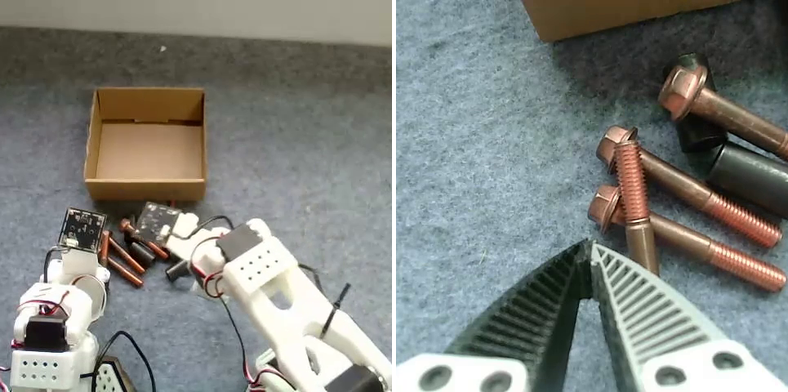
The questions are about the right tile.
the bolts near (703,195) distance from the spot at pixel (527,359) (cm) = 8.4
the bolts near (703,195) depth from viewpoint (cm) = 13.3
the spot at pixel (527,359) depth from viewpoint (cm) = 7.9
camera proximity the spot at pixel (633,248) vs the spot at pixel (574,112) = spot at pixel (633,248)
